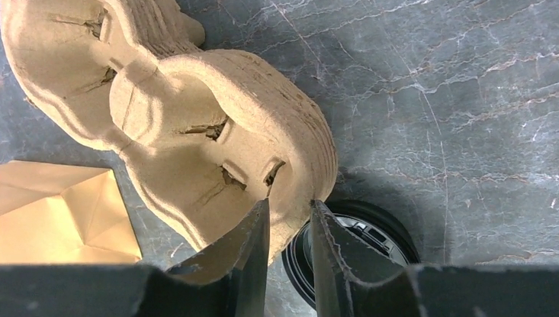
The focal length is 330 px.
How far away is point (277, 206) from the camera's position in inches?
6.21

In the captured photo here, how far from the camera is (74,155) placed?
1.216 feet

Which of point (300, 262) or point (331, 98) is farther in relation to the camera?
point (300, 262)

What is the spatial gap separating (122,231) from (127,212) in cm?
2.0

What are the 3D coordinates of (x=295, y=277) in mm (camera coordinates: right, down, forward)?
(12, 87, 239)

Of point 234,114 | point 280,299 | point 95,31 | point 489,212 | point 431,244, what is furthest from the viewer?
point 280,299

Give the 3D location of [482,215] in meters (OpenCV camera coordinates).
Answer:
(0.117, 0.032, 0.183)

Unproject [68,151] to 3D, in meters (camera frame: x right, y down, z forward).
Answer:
(-0.234, -0.007, 0.373)

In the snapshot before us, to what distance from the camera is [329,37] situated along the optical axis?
192 millimetres

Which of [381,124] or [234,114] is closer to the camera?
[234,114]

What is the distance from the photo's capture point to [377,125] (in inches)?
7.70

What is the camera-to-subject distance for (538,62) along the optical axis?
0.149m

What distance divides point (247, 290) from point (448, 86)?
0.151m

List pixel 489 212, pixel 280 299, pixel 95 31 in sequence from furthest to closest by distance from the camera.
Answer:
pixel 280 299 > pixel 95 31 > pixel 489 212

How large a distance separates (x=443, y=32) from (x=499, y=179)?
0.084m

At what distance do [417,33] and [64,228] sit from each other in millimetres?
323

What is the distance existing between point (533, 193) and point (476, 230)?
36 millimetres

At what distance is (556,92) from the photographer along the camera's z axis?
5.86 inches

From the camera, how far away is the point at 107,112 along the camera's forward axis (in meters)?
0.215

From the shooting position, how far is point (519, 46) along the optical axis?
0.492ft

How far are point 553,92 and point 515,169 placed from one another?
0.041 metres

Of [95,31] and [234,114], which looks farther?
[95,31]

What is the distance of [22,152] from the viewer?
426 mm
